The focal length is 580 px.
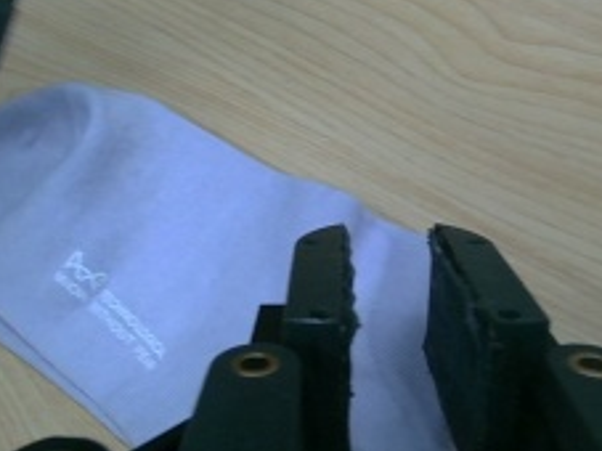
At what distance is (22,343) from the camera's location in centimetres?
16.9

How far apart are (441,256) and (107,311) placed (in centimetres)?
10.8

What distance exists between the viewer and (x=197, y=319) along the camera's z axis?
162 millimetres

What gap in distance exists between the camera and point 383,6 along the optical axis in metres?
0.223

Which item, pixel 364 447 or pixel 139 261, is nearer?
pixel 364 447

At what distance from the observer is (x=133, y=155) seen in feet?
0.646

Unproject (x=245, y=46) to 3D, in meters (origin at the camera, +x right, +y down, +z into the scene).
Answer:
(-0.021, -0.068, 0.222)

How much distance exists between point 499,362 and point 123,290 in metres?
0.125

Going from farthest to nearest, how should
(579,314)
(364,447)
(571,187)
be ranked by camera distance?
1. (571,187)
2. (579,314)
3. (364,447)

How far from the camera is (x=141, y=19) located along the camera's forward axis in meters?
0.241

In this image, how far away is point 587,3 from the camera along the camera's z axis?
0.678 ft

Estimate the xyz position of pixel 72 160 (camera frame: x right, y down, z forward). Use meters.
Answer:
(-0.076, -0.022, 0.198)

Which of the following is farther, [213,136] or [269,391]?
[213,136]

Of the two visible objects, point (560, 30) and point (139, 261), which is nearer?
point (139, 261)

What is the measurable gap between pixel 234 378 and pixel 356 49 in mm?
168

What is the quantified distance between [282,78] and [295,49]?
1.6 centimetres

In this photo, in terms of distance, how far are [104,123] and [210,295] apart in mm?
79

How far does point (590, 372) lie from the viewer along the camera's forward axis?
0.067 m

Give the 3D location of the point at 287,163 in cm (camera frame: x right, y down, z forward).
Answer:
(-0.4, -2.0, 18.9)

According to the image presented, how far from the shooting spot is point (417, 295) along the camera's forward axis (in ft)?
0.480

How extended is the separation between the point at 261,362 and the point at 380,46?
0.540ft

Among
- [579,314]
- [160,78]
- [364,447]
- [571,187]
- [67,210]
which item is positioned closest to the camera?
[364,447]

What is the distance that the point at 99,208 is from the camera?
0.617 ft
